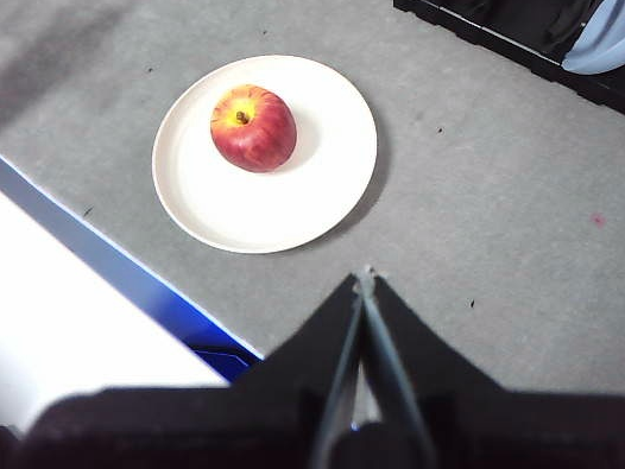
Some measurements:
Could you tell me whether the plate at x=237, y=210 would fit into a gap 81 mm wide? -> no
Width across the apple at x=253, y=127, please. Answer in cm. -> about 7.3 cm
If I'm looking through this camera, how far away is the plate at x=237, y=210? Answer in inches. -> about 18.5 in
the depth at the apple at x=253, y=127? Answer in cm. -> about 43.6 cm
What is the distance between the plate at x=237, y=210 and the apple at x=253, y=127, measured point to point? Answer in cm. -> about 8.0 cm
